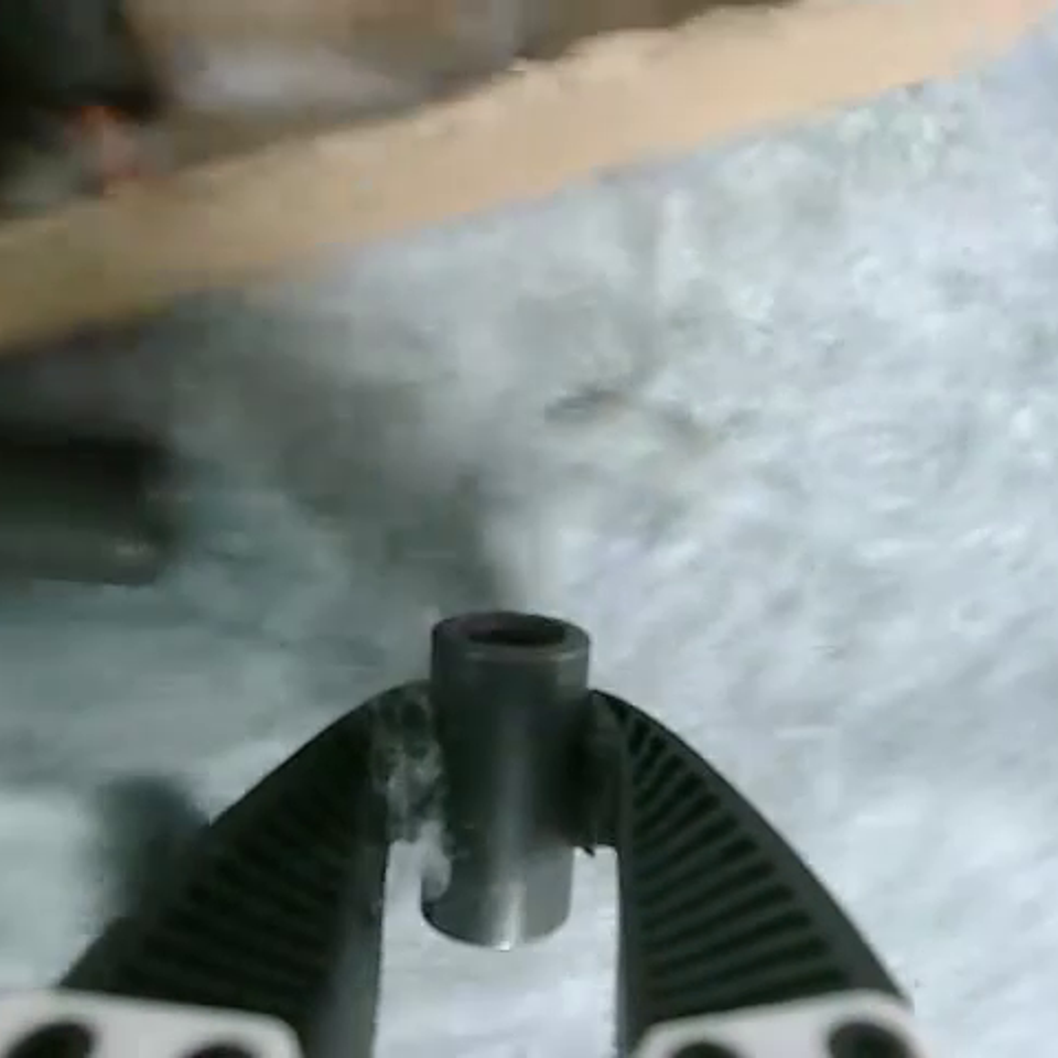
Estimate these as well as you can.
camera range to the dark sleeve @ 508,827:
4.4 in
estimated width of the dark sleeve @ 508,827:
0.6 in
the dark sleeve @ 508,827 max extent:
1.5 in
